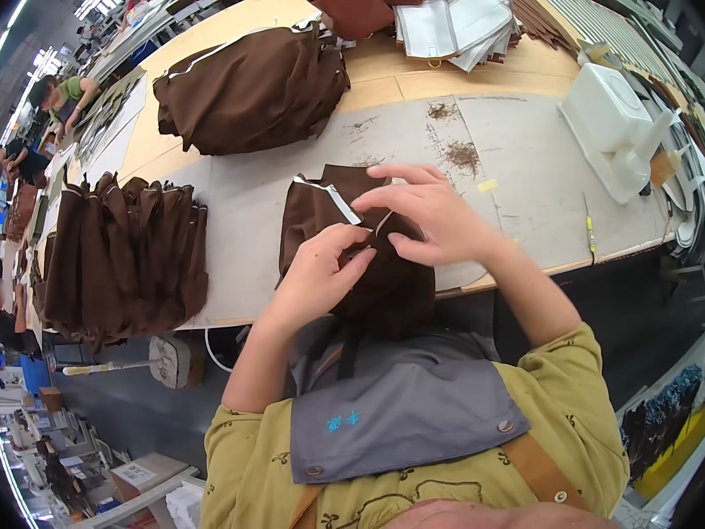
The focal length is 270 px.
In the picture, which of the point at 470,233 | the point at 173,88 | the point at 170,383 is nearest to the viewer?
the point at 470,233

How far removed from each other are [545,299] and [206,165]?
66.3 cm

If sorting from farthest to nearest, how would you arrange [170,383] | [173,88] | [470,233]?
1. [170,383]
2. [173,88]
3. [470,233]

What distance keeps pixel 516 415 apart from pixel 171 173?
0.773 meters

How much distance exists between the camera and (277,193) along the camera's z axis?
46.7 centimetres

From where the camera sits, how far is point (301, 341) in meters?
0.541

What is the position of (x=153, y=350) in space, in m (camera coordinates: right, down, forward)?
(-1.004, 0.444, 1.053)

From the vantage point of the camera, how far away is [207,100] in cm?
35.9

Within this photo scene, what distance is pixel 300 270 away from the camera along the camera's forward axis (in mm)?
271

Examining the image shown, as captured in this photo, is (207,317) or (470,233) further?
(207,317)

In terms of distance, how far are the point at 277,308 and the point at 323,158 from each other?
0.305 m

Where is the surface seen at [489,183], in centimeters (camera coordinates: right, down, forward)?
(23.0, -13.4, 40.1)

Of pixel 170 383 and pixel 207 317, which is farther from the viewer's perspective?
pixel 170 383

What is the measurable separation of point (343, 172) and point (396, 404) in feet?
1.188

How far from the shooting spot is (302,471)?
18.4 cm

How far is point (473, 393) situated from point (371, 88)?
554 mm

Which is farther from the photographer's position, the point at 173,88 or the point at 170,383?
the point at 170,383

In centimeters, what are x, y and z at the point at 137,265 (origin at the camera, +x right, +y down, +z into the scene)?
(-30.6, 0.3, 29.9)

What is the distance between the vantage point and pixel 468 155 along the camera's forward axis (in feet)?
1.370

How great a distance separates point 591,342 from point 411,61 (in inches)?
23.83

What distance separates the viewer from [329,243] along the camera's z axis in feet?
0.900

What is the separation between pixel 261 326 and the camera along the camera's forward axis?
277 millimetres

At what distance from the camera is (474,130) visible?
0.422m
